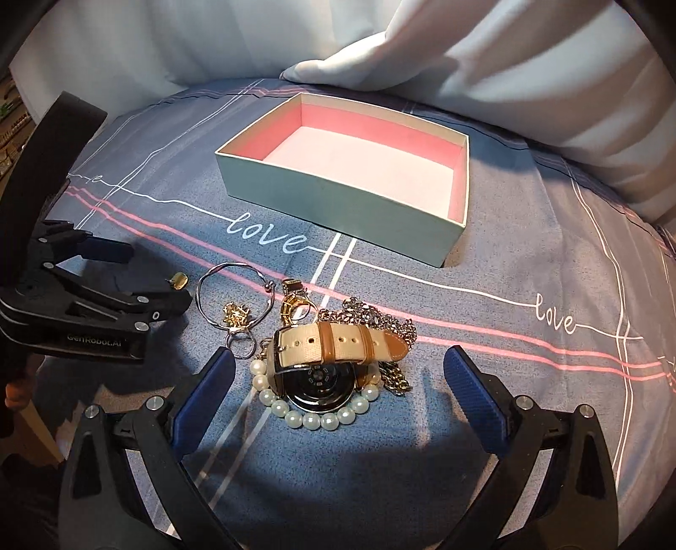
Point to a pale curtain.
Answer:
(507, 64)

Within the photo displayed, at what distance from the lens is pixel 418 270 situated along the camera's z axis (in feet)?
0.616

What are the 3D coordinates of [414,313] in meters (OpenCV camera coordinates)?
(0.052, 0.027, 0.167)

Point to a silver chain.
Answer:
[376,317]

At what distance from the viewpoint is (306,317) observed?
165 mm

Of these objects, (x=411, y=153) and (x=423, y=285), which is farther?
(x=411, y=153)

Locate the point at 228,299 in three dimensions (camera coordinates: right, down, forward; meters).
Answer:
(-0.073, 0.018, 0.165)

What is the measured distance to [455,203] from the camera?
19.6 cm

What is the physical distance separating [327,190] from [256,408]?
0.145 m

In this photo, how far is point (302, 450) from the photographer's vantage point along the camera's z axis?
11.3 cm

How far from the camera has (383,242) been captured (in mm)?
193

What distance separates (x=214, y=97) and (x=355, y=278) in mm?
494

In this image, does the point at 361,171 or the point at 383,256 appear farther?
the point at 361,171

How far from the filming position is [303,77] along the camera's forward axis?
36.0 cm

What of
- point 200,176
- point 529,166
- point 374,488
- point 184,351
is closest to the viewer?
point 374,488

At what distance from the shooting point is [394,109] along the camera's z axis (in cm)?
33.5

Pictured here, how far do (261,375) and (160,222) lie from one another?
0.175m

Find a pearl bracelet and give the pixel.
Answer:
[313,419]

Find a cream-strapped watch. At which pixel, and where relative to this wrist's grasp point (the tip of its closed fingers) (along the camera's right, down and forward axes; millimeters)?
[334, 347], offset (-2, -8, -32)

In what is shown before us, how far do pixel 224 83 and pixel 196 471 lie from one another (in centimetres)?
66.2

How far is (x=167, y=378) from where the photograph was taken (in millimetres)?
127
